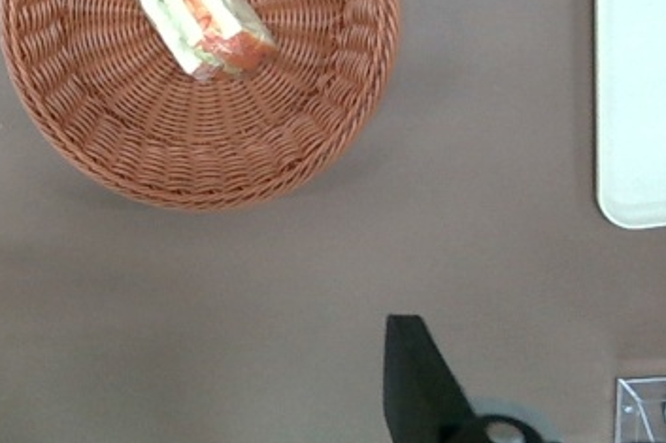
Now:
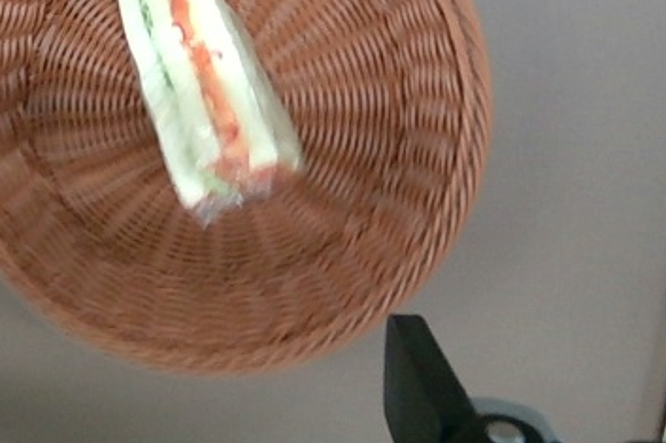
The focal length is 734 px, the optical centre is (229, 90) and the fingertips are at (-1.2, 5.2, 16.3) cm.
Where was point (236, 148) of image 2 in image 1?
[212, 29]
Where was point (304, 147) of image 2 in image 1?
[272, 29]
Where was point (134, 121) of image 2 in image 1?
[147, 40]
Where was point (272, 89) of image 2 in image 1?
out of view
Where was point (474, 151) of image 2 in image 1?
[390, 3]
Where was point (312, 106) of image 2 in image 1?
out of view
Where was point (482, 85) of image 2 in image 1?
out of view
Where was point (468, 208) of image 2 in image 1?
[396, 43]
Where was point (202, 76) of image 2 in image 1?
out of view
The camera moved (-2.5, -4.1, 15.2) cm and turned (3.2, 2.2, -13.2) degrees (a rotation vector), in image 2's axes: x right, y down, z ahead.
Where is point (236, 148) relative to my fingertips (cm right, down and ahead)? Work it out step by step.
In image 1: (212, 29)
Lens distortion: small
Without the rotation = (212, 29) rotated by (-3.2, -2.2, 13.2) degrees = (194, 64)
Disparity in y = 64 − 148 = -84 px
Pixels from centre = 64 − 90 = -26 px
Depth = (focal length × move down − pixels from centre × move ahead) ÷ disparity = (734 × (-4.1) − (-26) × 15.2) ÷ (-84) = (-3009.4 − (-395.2)) ÷ (-84) = -2614.2 ÷ (-84) = 31.1 cm
Right of the camera = (x − centre x) × depth ÷ focal length = (236 − 229) × 31.1 ÷ 734 = 0.3 cm
Down from the camera = (y − centre y) × depth ÷ focal length = (148 − 90) × 31.1 ÷ 734 = 2.5 cm
From the fingertips = (right, down, depth) − fingertips = (0.3, 2.5, 31.1) − (-1.2, 5.2, 16.3) = (1.5, -2.7, 14.8) cm
Between the fingers? no
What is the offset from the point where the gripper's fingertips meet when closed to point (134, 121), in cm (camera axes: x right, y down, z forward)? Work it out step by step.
In image 1: (147, 40)
Lens distortion: small
Without the rotation = (147, 40) rotated by (-3.2, -2.2, 13.2) degrees = (128, 60)
Disparity in y = 60 − 121 = -61 px
Pixels from centre = 60 − 90 = -30 px
Depth = (focal length × move down − pixels from centre × move ahead) ÷ disparity = (734 × (-4.1) − (-30) × 15.2) ÷ (-61) = (-3009.4 − (-456)) ÷ (-61) = -2553.4 ÷ (-61) = 41.9 cm
Right of the camera = (x − centre x) × depth ÷ focal length = (134 − 229) × 41.9 ÷ 734 = -5.4 cm
Down from the camera = (y − centre y) × depth ÷ focal length = (121 − 90) × 41.9 ÷ 734 = 1.8 cm
From the fingertips = (right, down, depth) − fingertips = (-5.4, 1.8, 41.9) − (-1.2, 5.2, 16.3) = (-4.2, -3.4, 25.6) cm
Between the fingers? no
